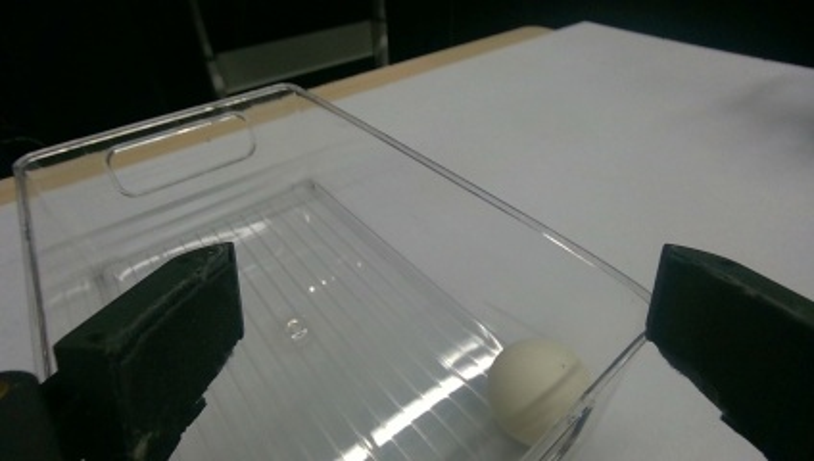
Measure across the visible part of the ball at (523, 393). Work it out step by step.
Real span ~ 3.8 cm
Edge pixels: (496, 422), (565, 349)
Span in pixels = sqrt((565 - 496)**2 + (422 - 349)**2) = 100 px
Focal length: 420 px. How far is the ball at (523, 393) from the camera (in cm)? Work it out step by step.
Depth = focal length * real span / span in pixels = 420 * 3.8 / 100 = 16.0 cm
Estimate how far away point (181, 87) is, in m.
1.452
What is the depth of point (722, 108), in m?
0.411
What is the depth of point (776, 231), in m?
0.270
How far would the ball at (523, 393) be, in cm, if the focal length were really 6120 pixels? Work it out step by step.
Depth = focal length * real span / span in pixels = 6120 * 3.8 / 100 = 232.6 cm
